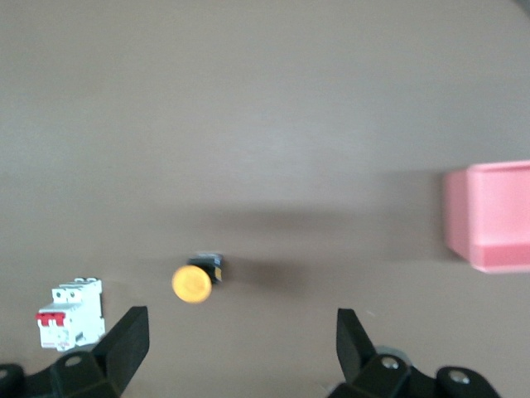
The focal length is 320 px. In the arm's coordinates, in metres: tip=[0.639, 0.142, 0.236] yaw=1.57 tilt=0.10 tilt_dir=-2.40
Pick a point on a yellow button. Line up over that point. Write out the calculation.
Yellow button: at (192, 282)
Going straight down, the gripper lands at: (270, 240)
Offset right in the image ≈ -0.077 m
Offset up in the image ≈ -0.031 m
Image right, in the arm's axes = (cos(yaw), sin(yaw)) = (cos(1.57), sin(1.57)) = (0.001, 1.000)
Image up, in the arm's axes = (-sin(yaw), cos(yaw)) = (-1.000, 0.001)
Move = offset right · image right + offset up · image up = -0.077 · (0.001, 1.000) + (-0.031) · (-1.000, 0.001) = (0.031, -0.077) m
New position = tip + move = (0.639, 0.142) + (0.031, -0.077) = (0.670, 0.065) m
Length of the move = √(0.031² + (-0.077)²) = 0.083 m
Lined up before moving (within 0.02 m)? 0.083 ≥ 0.02, so no
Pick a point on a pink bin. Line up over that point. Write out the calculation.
Pink bin: at (486, 201)
Going straight down, the gripper lands at: (270, 240)
Offset right in the image ≈ 0.263 m
Offset up in the image ≈ 0.047 m
Image right, in the arm's axes = (cos(yaw), sin(yaw)) = (cos(1.57), sin(1.57)) = (0.001, 1.000)
Image up, in the arm's axes = (-sin(yaw), cos(yaw)) = (-1.000, 0.001)
Move = offset right · image right + offset up · image up = 0.263 · (0.001, 1.000) + 0.047 · (-1.000, 0.001) = (-0.047, 0.263) m
New position = tip + move = (0.639, 0.142) + (-0.047, 0.263) = (0.592, 0.405) m
Length of the move = √((-0.047)² + 0.263²) = 0.267 m
Lined up before moving (within 0.02 m)? 0.267 ≥ 0.02, so no
